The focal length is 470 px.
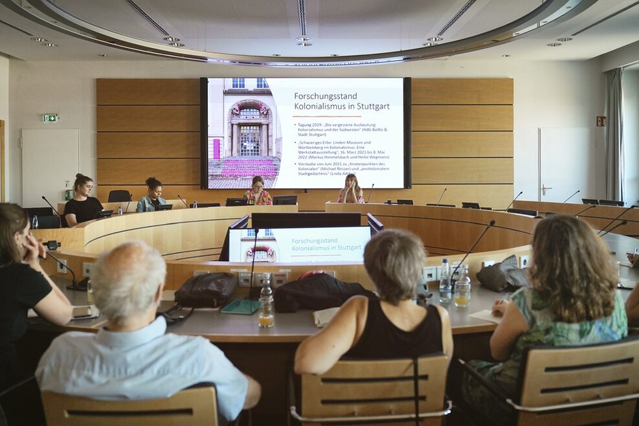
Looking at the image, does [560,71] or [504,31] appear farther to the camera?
[560,71]

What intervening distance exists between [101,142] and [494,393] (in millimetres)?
8342

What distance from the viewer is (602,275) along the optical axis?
5.24 ft

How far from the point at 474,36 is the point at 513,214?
2474 mm

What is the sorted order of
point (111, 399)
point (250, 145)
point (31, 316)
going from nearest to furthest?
point (111, 399)
point (31, 316)
point (250, 145)

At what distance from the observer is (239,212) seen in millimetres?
6512

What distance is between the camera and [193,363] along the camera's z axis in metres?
1.33

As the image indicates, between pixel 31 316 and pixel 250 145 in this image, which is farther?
pixel 250 145

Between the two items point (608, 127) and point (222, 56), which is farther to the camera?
point (608, 127)

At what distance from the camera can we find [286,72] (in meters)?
8.38

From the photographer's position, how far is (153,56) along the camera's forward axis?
24.0 feet

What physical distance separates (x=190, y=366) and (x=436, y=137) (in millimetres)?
7760

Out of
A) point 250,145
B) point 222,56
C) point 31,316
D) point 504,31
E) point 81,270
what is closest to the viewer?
point 31,316

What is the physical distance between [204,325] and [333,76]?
22.9ft

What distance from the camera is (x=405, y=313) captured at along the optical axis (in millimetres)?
1563

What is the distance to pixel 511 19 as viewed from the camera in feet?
20.2

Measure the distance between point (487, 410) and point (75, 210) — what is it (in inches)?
193

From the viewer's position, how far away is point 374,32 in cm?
690

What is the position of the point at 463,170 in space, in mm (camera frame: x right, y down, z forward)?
(2585, -763, 8523)

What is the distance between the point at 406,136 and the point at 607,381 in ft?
23.4

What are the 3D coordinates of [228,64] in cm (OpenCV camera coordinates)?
(-142, -232, 741)

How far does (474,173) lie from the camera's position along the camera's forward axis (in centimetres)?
854

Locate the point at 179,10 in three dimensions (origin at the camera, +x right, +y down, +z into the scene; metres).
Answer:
(-1.72, -2.49, 5.82)
